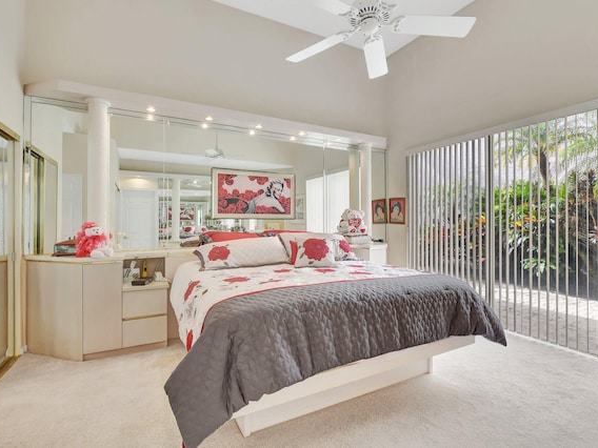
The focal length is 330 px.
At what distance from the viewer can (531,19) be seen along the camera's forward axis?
3.07 metres

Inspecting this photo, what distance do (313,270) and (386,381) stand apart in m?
0.98

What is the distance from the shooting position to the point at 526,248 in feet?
10.1

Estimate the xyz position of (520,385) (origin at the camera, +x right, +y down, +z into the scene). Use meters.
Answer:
(1.51, 1.10, 2.20)

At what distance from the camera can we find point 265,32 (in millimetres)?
4022

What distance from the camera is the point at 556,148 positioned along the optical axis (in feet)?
9.39

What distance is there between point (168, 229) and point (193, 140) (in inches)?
39.2

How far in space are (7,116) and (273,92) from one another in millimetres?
2568

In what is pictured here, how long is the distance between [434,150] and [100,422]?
13.5ft

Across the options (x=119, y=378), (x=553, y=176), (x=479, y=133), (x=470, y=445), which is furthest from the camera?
(x=479, y=133)

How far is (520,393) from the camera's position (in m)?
2.10

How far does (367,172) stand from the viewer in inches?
180

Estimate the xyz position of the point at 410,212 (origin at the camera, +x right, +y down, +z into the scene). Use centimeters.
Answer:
(153, -15, 448)

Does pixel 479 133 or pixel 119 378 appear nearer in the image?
pixel 119 378

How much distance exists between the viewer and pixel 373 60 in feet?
9.02

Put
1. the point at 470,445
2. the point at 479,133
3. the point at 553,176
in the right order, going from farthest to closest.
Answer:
the point at 479,133
the point at 553,176
the point at 470,445

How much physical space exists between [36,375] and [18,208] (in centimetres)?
136

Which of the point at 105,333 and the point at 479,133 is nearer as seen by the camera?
the point at 105,333

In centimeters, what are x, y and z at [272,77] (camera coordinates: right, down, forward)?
(-33, -182, 407)

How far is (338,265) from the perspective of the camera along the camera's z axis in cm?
300

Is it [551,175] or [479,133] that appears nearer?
[551,175]

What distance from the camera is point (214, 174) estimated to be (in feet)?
12.2

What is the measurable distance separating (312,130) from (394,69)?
5.69 feet
